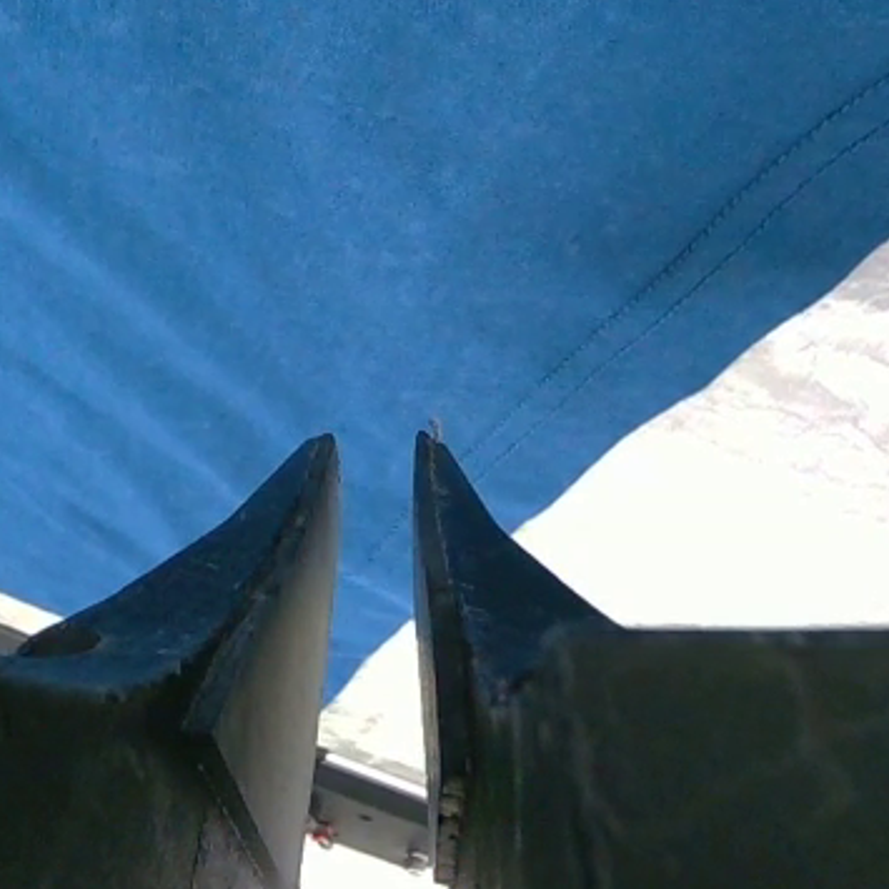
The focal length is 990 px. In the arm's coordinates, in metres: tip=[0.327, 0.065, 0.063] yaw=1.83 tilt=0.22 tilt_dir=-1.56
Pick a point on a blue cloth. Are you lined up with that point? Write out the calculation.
Blue cloth: pixel (96, 123)
Spot straight below the gripper: (439, 243)
Gap right in the image: about -0.065 m
Gap up in the image: about 0.018 m
Image right, in the arm's axes = (cos(yaw), sin(yaw)) = (cos(1.83), sin(1.83)) = (-0.256, 0.967)
Image up, in the arm's axes = (-sin(yaw), cos(yaw)) = (-0.967, -0.256)
Move = gap right * image right + gap up * image up = -0.065 * (-0.256, 0.967) + 0.018 * (-0.967, -0.256) = (-0.001, -0.067) m
Target = tip + move = (0.327, 0.065) + (-0.001, -0.067) = (0.326, -0.002) m
Distance to move = sqrt((-0.001)^2 + (-0.067)^2) = 0.067 m
Lined up (within 0.02 m)? 0.067 >= 0.02, so no
